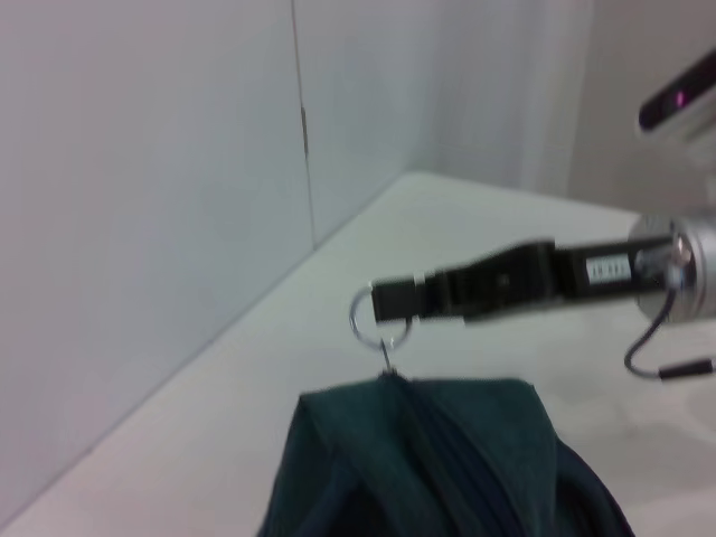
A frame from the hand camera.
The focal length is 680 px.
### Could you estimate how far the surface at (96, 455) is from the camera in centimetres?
48.3 centimetres

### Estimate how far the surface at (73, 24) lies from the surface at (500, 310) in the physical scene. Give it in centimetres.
28.5 centimetres

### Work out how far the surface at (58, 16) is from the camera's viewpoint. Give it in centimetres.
36.9 centimetres

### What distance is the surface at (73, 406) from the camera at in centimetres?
46.0 centimetres

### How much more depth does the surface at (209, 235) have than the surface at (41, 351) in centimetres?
11.0 centimetres

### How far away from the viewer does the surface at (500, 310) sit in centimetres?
38.5 centimetres

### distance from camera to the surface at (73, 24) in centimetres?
37.8 centimetres

